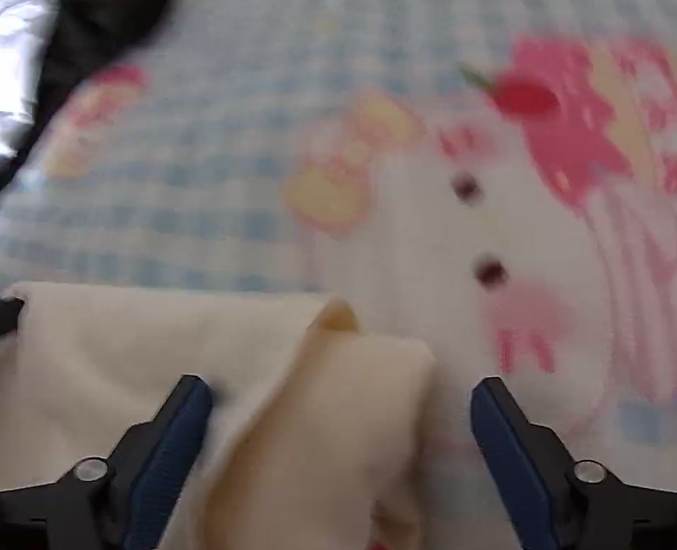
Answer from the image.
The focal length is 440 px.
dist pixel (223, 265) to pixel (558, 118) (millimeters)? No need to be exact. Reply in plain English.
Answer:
Straight-line distance, pixel (223, 265) to pixel (558, 118): 155 mm.
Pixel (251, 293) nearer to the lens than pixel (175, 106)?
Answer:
Yes
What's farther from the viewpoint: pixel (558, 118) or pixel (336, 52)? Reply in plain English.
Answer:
Of pixel (558, 118) and pixel (336, 52), the camera is farther from pixel (336, 52).
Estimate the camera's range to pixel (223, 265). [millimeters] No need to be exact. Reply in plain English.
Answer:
The depth of pixel (223, 265) is 180 mm.
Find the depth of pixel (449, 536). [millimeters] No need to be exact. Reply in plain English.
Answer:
Pixel (449, 536) is at a depth of 108 mm.
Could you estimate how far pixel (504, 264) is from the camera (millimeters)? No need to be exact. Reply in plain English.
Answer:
The photo places pixel (504, 264) at a depth of 140 mm.
